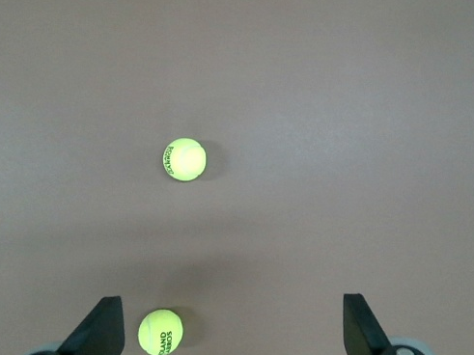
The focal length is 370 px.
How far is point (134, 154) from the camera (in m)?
0.62
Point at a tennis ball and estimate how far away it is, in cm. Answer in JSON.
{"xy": [160, 333], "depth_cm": 55.8}
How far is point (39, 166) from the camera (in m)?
0.62
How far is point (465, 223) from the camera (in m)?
0.63
